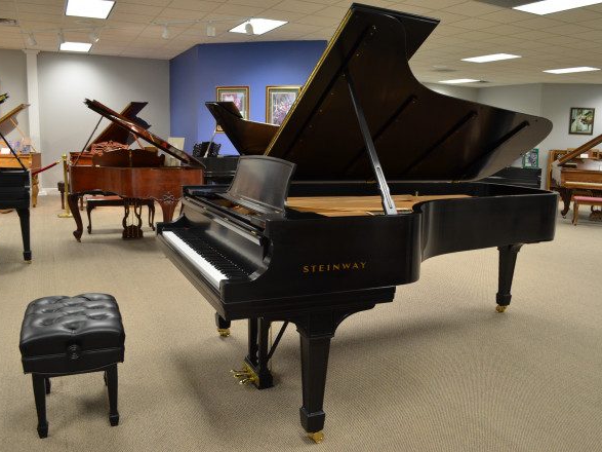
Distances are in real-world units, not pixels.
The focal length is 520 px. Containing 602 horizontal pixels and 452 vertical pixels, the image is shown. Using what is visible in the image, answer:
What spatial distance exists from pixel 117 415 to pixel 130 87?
10.6 metres

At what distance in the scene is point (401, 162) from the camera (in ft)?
11.3

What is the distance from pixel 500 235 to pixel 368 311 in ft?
3.76

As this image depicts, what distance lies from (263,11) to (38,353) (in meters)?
6.01

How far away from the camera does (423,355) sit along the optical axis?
3.10 m

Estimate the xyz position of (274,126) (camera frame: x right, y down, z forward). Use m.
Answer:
(-0.20, -0.76, 3.96)

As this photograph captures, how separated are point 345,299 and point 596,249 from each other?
5.65 meters

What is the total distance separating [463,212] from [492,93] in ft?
46.0

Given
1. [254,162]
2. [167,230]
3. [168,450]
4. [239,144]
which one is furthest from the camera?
[239,144]

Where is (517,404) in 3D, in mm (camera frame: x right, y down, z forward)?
(1071, 881, 2529)

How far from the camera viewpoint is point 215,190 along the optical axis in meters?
3.19

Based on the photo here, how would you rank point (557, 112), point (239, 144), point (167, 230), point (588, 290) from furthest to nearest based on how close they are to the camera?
1. point (557, 112)
2. point (588, 290)
3. point (239, 144)
4. point (167, 230)

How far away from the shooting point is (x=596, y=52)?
29.4 ft

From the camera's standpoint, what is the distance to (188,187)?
308 cm

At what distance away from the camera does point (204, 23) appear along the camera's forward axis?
7.77 metres

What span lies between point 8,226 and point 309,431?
644 centimetres

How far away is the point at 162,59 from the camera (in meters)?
11.7

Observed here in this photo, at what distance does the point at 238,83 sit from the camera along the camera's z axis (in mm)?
9367

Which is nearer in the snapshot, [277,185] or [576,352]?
[277,185]

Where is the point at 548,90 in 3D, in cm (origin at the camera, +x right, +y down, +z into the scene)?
(660, -360, 1363)

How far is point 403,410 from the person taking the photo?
245 cm

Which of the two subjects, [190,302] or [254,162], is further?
[190,302]

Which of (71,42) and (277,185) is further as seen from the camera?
(71,42)
